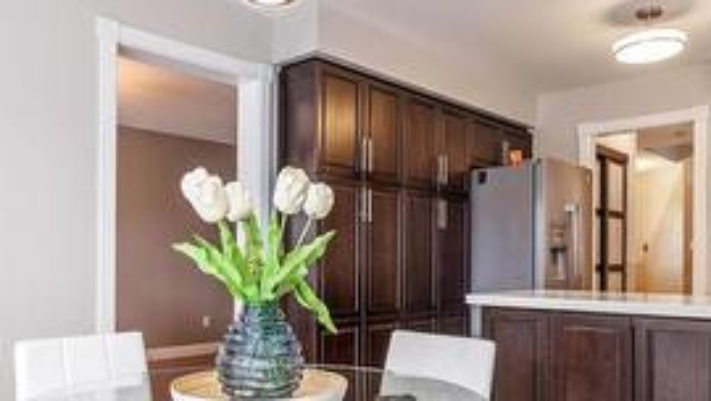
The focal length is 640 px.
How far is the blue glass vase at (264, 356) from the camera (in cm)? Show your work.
Edges: (259, 302), (259, 399)
Real size ≈ 24.3 cm
Size in the image = 399 - 302 = 97 px
Depth = focal length * real size / size in the image = 640 * 24.3 / 97 = 160.3 cm
